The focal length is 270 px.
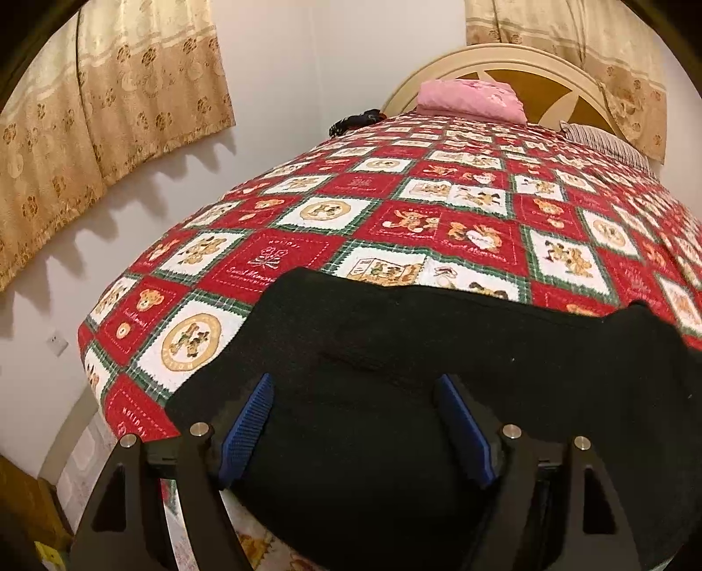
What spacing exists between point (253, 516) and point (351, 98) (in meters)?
2.062

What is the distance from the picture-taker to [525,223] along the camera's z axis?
0.758 ft

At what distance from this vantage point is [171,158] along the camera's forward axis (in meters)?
0.851

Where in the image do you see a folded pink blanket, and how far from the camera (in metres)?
(472, 99), 0.935 metres

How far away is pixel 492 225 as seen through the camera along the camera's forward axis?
0.758 ft

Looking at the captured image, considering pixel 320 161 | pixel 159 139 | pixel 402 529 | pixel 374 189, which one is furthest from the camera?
pixel 159 139

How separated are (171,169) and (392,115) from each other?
54.58 inches

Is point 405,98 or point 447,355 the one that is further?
point 405,98

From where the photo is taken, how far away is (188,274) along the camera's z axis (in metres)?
0.221

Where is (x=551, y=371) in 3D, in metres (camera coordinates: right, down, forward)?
(0.099, 0.035, 0.106)

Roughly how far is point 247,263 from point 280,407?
0.487 ft

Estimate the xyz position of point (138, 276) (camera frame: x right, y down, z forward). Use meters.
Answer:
(-0.255, -0.031, 0.245)

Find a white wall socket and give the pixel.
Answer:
[57, 345]

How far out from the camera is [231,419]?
73 millimetres

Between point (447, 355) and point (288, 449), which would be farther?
point (447, 355)

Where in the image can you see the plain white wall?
[306, 66]

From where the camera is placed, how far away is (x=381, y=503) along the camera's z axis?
81 mm

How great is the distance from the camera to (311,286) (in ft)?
0.504

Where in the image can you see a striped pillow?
[605,143]

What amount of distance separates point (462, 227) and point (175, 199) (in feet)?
3.966

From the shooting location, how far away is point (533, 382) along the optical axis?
104 millimetres
